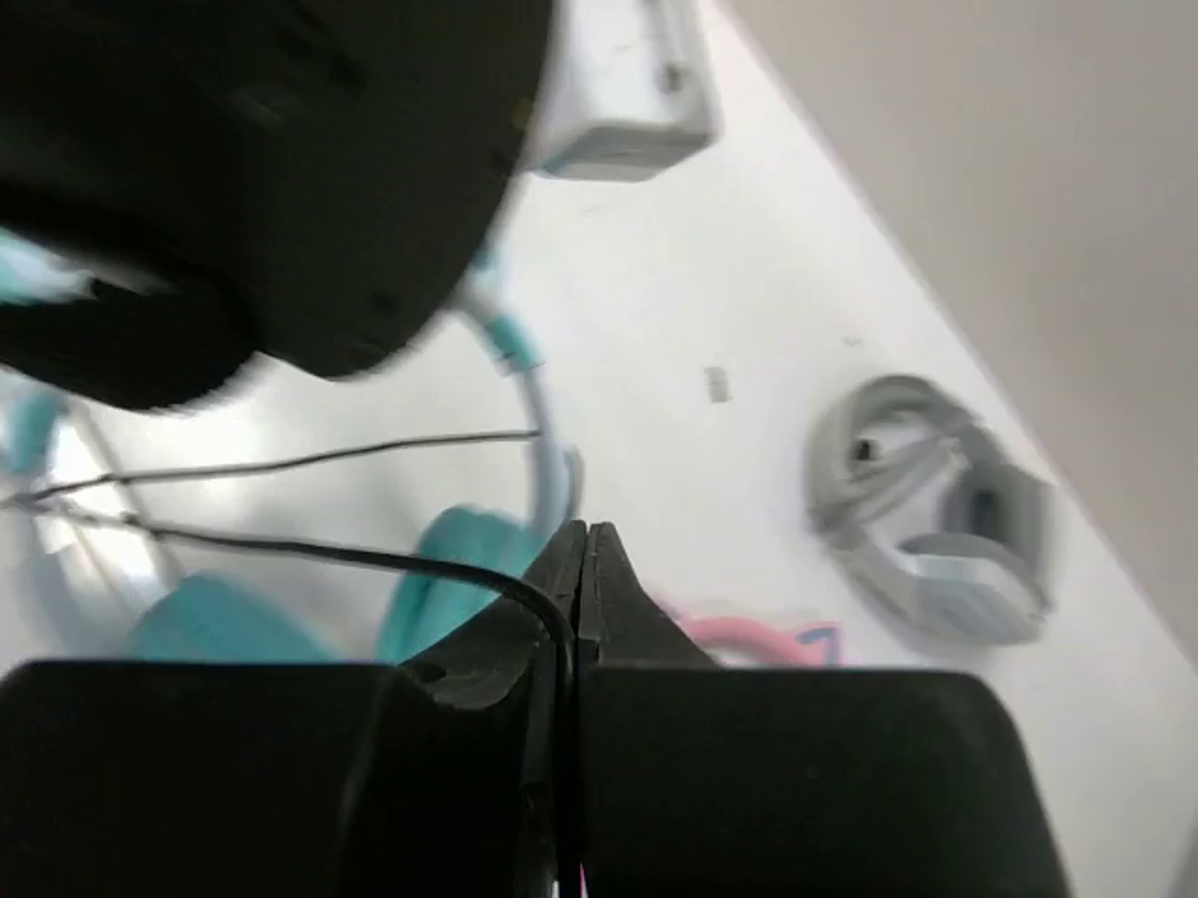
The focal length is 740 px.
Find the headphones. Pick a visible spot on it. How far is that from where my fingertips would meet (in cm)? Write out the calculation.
Where the fingertips would meet: at (586, 538), depth ≈ 14.9 cm
Headphones: at (963, 580), depth ≈ 50.6 cm
Ahead = object depth - fingertip depth = 50.6 - 14.9 = 35.7 cm
Right of the fingertips ≈ 24.7 cm
Down from the fingertips ≈ 7.6 cm
Straight-line distance = √(ahead² + right² + down²) = √(35.7² + 24.7² + 7.6²) = 44.1 cm
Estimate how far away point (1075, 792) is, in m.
0.59
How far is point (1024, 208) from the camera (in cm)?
64.3
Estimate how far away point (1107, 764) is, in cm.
61.7
